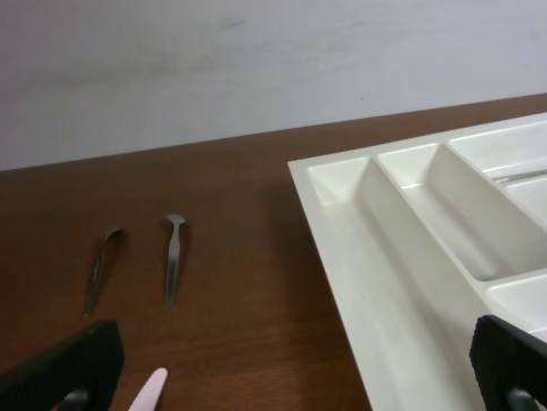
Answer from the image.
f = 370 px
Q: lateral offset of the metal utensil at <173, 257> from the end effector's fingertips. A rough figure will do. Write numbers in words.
Left one hundred twenty-eight millimetres.
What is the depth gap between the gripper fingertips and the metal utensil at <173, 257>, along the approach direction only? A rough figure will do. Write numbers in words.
Two hundred forty-one millimetres.
